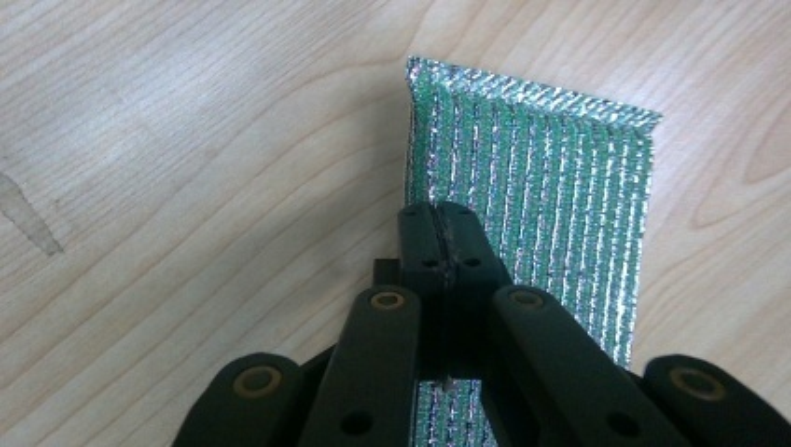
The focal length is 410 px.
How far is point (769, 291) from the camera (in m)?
0.16
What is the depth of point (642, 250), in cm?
15.1
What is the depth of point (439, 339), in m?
0.08
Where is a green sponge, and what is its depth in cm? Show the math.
Position in the image: (530, 151)
Edges: (407, 197), (643, 226)
Apparent span = sqrt((643 - 407)^2 + (226 - 197)^2) = 238 px
Physical span ≈ 7.8 cm
Distance = focal length * physical span / apparent span = 410 * 7.8 / 238 = 13.4 cm
